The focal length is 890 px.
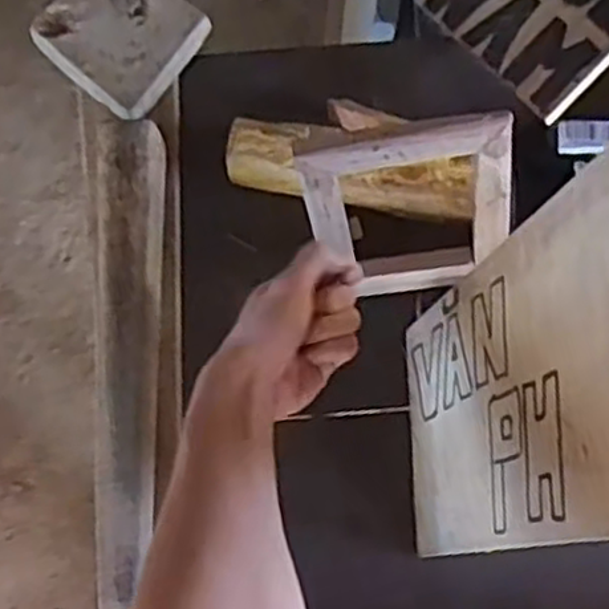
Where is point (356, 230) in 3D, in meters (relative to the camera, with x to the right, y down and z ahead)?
(0.042, -0.059, 0.715)

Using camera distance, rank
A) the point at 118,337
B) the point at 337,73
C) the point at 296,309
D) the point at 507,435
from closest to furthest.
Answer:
the point at 507,435 → the point at 296,309 → the point at 118,337 → the point at 337,73

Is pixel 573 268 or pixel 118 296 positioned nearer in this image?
pixel 573 268

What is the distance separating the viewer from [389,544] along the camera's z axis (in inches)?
25.78

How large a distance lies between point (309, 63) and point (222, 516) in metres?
0.51

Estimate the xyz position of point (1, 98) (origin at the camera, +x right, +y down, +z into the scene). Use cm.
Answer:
(-52.5, -35.6, 160.8)

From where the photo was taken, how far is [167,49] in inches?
29.43

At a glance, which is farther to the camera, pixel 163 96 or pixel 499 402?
pixel 163 96

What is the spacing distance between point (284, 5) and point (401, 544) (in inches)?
45.22

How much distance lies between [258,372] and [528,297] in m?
0.18

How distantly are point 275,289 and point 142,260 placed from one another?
5.51 inches

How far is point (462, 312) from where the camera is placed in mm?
581

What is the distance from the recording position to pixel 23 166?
1.57 meters

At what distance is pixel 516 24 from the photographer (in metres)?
0.74

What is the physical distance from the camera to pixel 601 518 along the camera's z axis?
40.4 centimetres

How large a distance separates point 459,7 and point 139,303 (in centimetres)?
37.4

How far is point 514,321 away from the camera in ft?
1.64

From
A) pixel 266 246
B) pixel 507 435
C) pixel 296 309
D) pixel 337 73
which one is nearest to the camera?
pixel 507 435

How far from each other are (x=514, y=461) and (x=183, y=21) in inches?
18.42

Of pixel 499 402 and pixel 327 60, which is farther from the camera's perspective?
pixel 327 60

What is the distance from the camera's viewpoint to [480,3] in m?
0.76

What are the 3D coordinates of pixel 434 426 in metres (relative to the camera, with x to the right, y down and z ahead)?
(0.093, 0.087, 0.625)

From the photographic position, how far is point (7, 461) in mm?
1451
